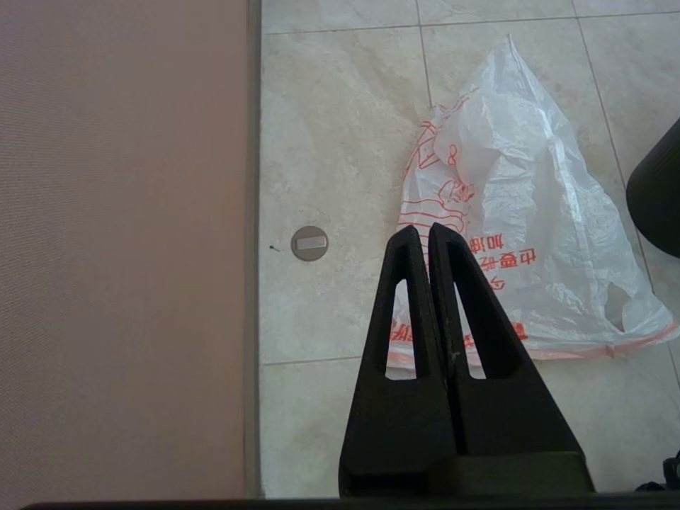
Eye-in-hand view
Farther one, the spot at x=576, y=227 or the spot at x=665, y=202? -> The spot at x=665, y=202.
Which is closer to where the photo was taken from, the spot at x=239, y=334 or the spot at x=290, y=77? -> The spot at x=239, y=334.
How far from the camera would you say the spot at x=627, y=357 is? -> 659 mm.
